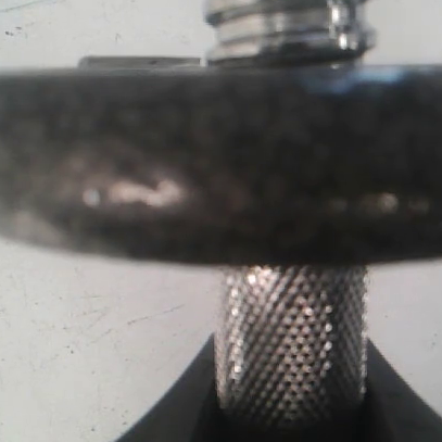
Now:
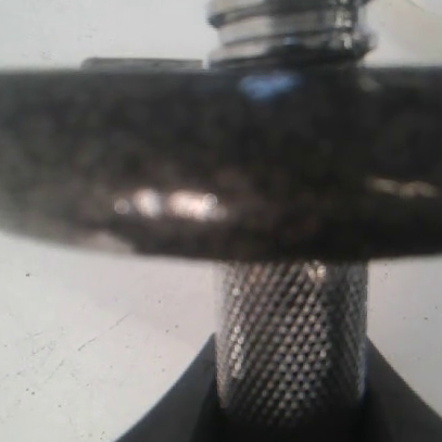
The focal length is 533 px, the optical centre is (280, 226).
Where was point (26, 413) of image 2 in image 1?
[60, 369]
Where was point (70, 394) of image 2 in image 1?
[106, 364]
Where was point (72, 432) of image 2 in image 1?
[97, 401]
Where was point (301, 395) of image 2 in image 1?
moved
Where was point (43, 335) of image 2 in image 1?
[100, 299]
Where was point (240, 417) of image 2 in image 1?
moved
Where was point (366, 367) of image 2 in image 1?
on the gripper
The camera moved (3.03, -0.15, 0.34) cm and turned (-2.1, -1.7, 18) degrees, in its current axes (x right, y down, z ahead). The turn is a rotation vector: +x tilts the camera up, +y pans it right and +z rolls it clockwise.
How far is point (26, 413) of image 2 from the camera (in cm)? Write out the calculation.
Match in image 1: (60, 369)
Lens distortion: small
Without the rotation = (60, 369) rotated by (2.1, 1.7, -18) degrees = (131, 404)
Disparity in x = 131 - 26 = 105 px
Pixels from centre = 131 - 280 = -149 px
Depth = (focal length * move right - pixels from centre * move ahead) / disparity = (533 * 3.03 - (-149) * 0.34) / 105 = (1614.99 - (-50.66)) / 105 = 1665.65 / 105 = 15.9 cm
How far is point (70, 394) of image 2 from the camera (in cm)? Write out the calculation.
Match in image 1: (106, 364)
Lens distortion: small
Without the rotation = (106, 364) rotated by (2.1, 1.7, -18) degrees = (172, 386)
Disparity in x = 172 - 70 = 102 px
Pixels from centre = 172 - 280 = -108 px
Depth = (focal length * move right - pixels from centre * move ahead) / disparity = (533 * 3.03 - (-108) * 0.34) / 102 = (1614.99 - (-36.72)) / 102 = 1651.71 / 102 = 16.2 cm
